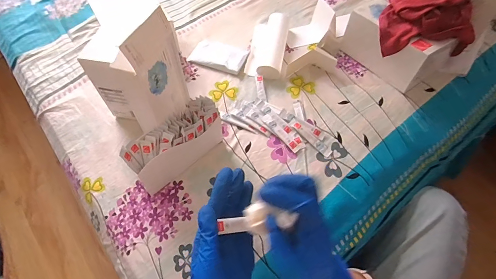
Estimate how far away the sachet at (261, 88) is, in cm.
62.5
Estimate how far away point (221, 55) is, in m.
0.679
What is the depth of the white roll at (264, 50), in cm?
68.7
